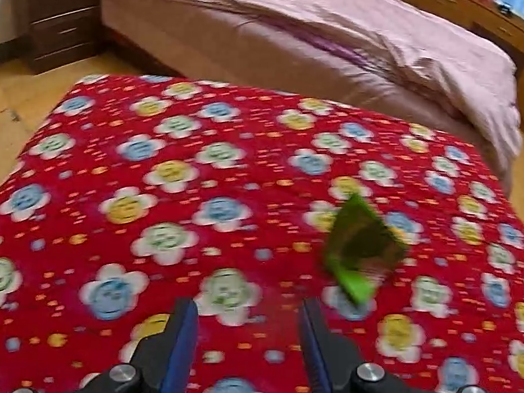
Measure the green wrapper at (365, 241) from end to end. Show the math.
Real size ≈ 5.3 cm
Opposite edges: (333, 278), (384, 222)
Apparent size = √((384 − 333)² + (278 − 222)²) = 76 px
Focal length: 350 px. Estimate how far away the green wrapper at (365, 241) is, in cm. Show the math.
Distance = focal length × real size / apparent size = 350 × 5.3 / 76 = 24.4 cm
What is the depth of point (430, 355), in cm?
21.1
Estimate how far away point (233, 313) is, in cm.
21.3
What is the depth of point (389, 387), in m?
0.072
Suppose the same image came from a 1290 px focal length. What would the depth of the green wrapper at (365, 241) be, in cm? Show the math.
Distance = focal length × real size / apparent size = 1290 × 5.3 / 76 = 90.0 cm
